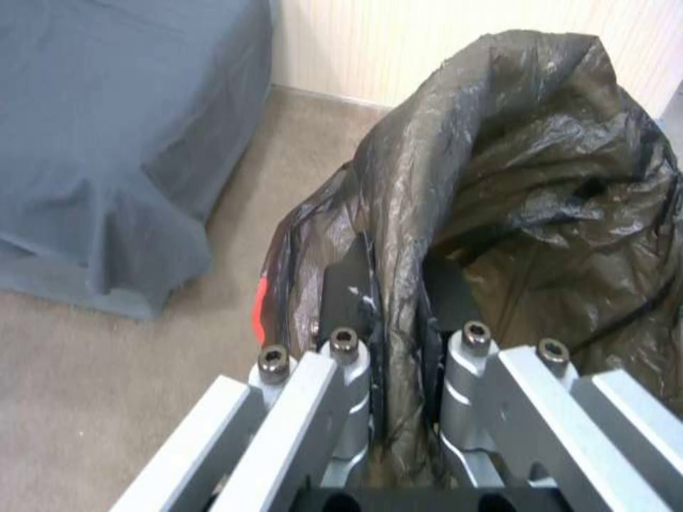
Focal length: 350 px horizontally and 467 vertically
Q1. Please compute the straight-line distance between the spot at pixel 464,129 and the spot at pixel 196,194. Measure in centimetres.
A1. approximately 54.3 cm

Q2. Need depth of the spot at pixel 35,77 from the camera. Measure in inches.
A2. approximately 20.1 in

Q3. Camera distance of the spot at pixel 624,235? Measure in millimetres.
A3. approximately 199 mm

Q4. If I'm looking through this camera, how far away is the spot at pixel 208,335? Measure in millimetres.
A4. approximately 644 mm

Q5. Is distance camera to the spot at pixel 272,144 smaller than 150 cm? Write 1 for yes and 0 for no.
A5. 1

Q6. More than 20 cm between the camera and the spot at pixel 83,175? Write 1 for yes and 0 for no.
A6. 1

